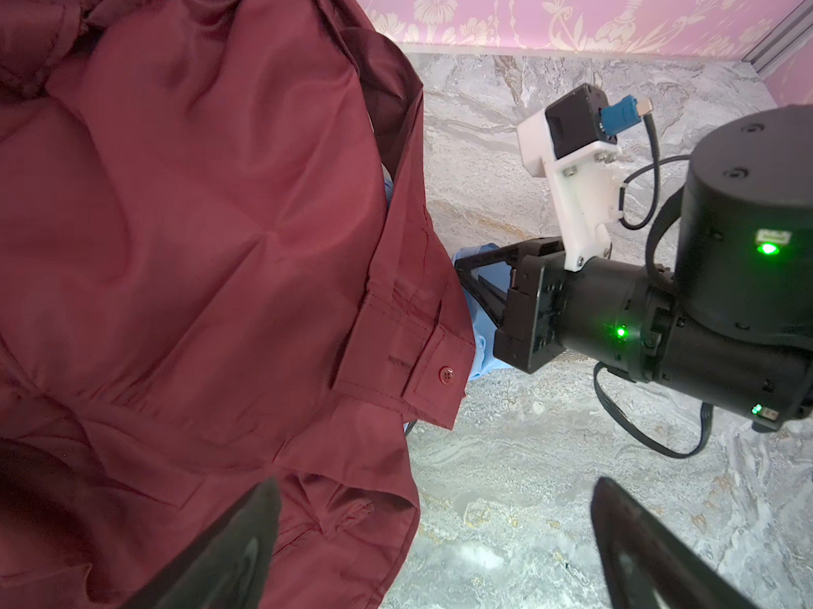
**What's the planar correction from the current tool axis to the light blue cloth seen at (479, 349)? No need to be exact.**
Move the gripper 4cm right and 7cm down.

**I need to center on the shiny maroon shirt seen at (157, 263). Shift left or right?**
The answer is left.

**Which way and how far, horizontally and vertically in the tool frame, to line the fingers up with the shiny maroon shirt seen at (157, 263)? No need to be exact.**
It's 11cm left and 4cm up.

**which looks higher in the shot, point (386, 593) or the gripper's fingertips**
The gripper's fingertips are higher in the shot.

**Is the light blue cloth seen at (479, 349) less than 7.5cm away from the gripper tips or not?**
no

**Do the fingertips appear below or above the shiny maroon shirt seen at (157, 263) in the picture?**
In the picture, the fingertips are below the shiny maroon shirt seen at (157, 263).

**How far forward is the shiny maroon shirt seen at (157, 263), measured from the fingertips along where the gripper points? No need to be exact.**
Looks like 7cm.

